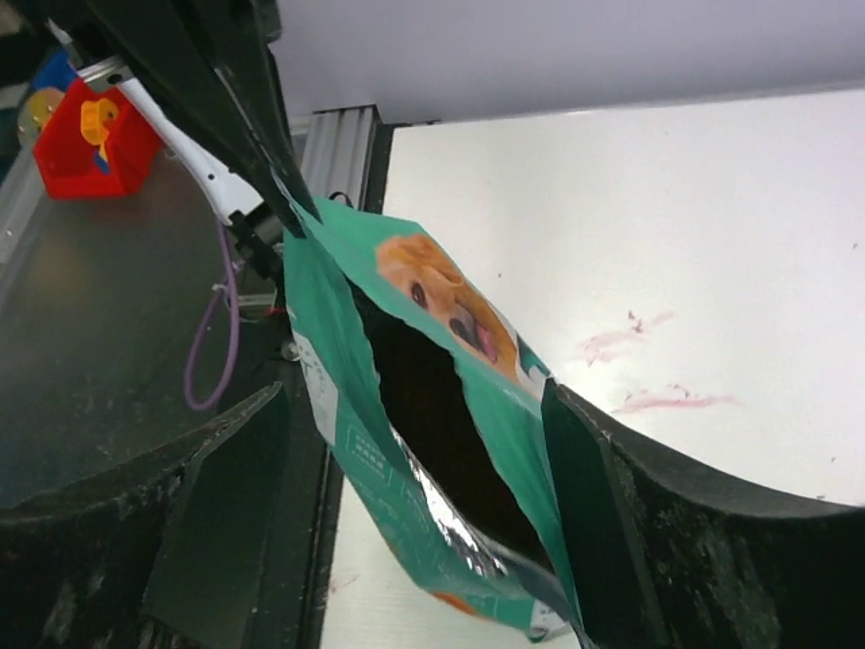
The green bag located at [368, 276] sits 21.9cm from the camera.
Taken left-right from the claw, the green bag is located 2.1cm left.
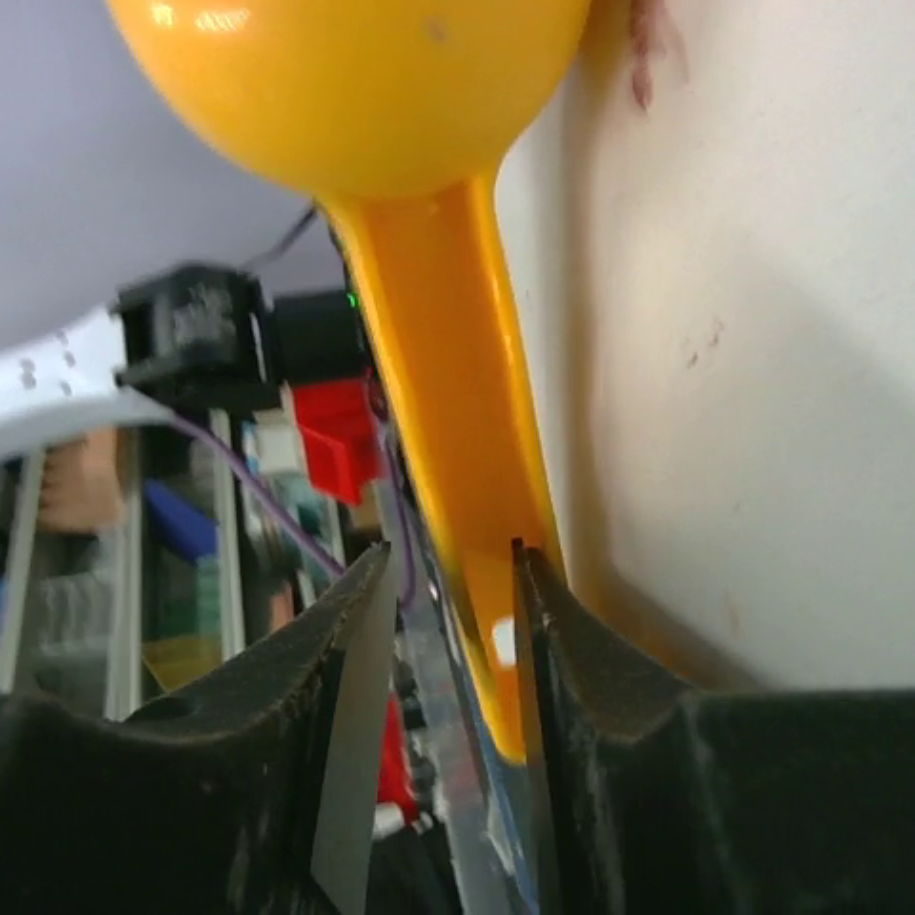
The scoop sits 8.7cm from the camera.
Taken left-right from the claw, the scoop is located 0.6cm left.
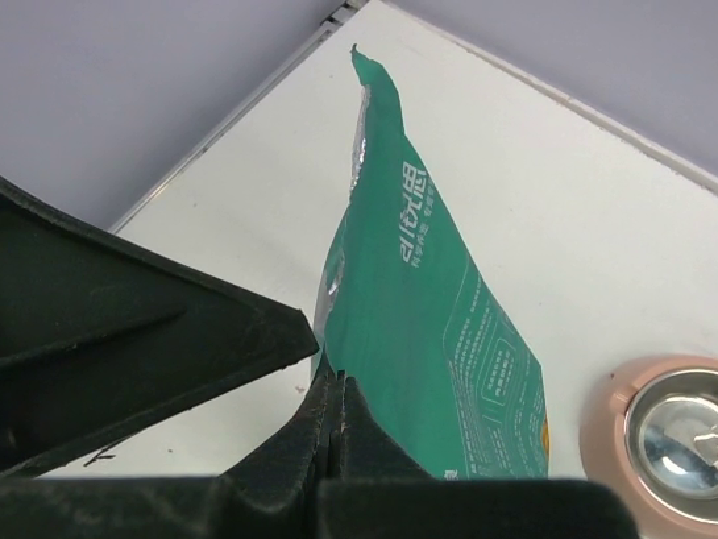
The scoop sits 42.9cm from the camera.
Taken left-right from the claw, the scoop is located 27.5cm right.
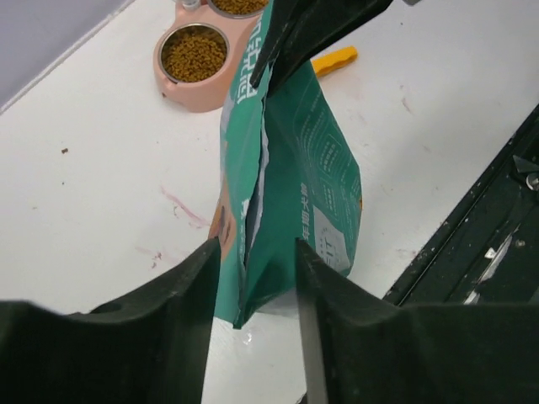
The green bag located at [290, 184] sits 18.9cm from the camera.
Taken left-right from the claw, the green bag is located 1.7cm right.
